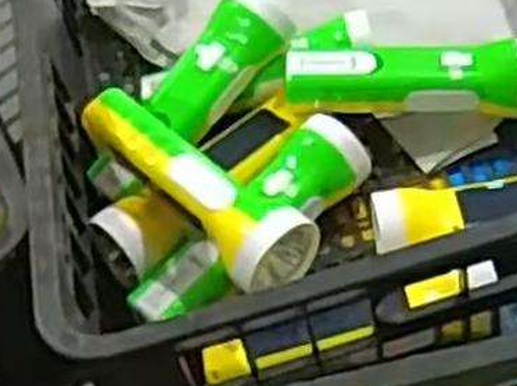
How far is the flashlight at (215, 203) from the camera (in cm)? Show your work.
Opposite edges: (82, 115), (309, 269)
Actual span ≈ 16.0 cm
Apparent span = √((309 - 82)² + (269 - 115)²) = 274 px
Focal length ≈ 1050 px
Distance = focal length × actual span / apparent span = 1050 × 16.0 / 274 = 61.3 cm
